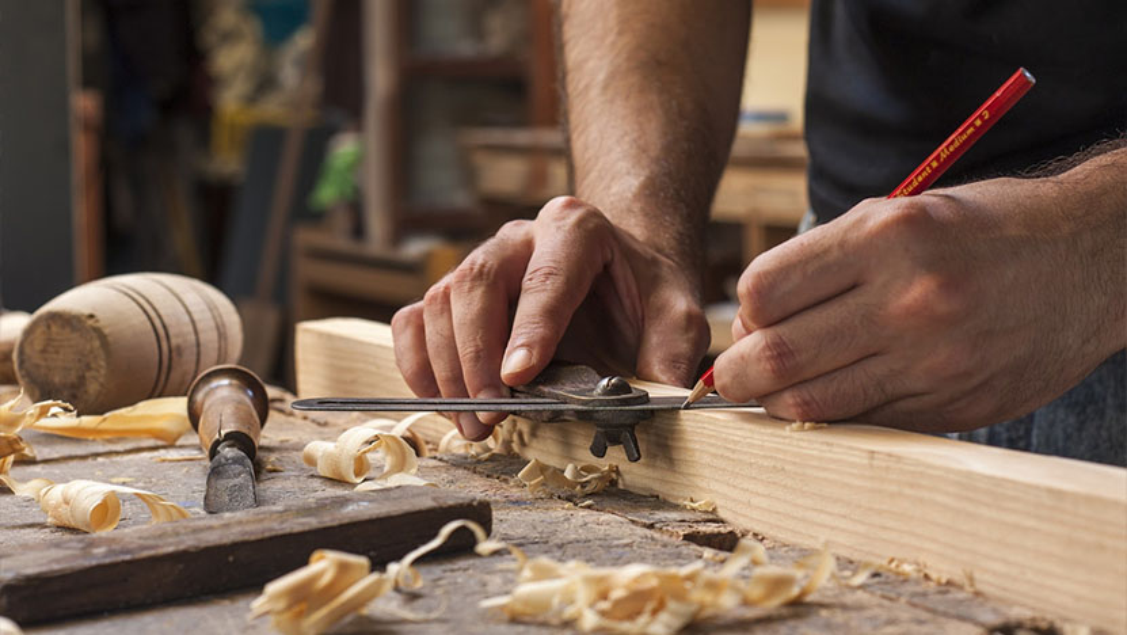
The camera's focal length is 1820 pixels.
The metal blade at [507, 403] is at a depth of 63.6 centimetres.
The distance of the chisel at [228, 433] from the metal blade at [507, 403] is about 11.0 centimetres.
Looking through the camera, the red pencil at [933, 166] is about 61.8 centimetres away.
